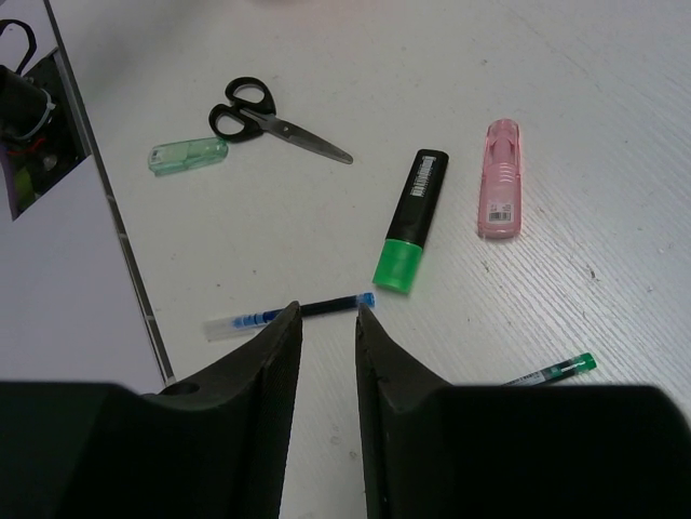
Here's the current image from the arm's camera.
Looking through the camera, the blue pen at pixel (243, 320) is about 325mm away.
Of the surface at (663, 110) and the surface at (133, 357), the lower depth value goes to the surface at (663, 110).
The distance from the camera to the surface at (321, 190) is 341mm.
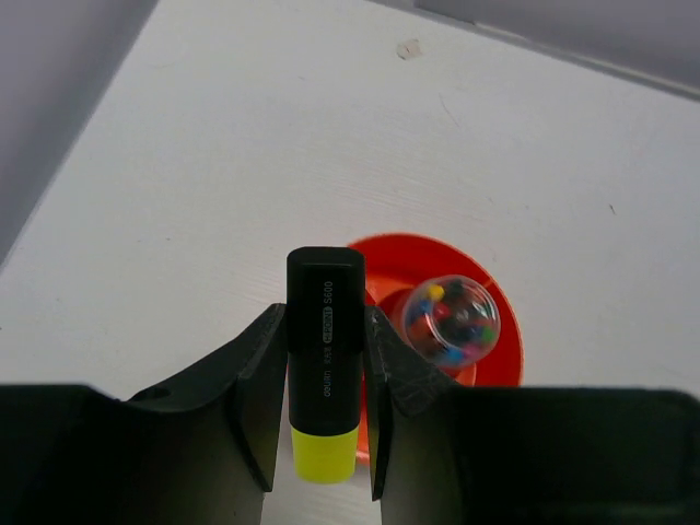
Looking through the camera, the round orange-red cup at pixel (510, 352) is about 279mm away.
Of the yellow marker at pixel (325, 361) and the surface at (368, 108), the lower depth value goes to the yellow marker at pixel (325, 361).
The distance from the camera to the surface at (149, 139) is 401mm.
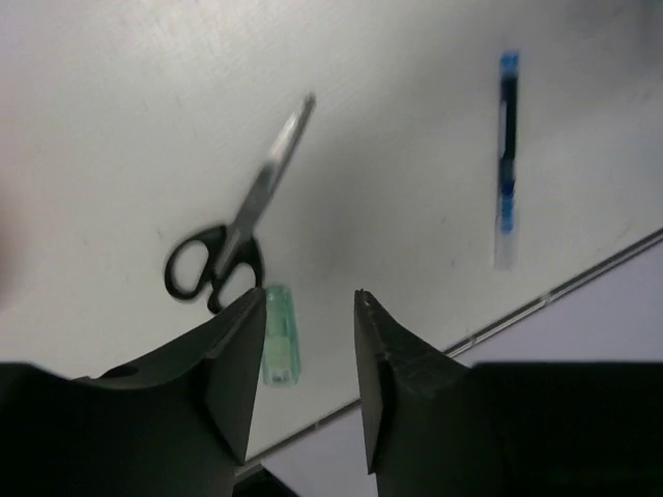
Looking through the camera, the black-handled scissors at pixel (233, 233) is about 264mm away.
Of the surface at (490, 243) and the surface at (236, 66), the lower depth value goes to the surface at (236, 66).
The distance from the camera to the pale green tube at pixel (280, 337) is 293mm.
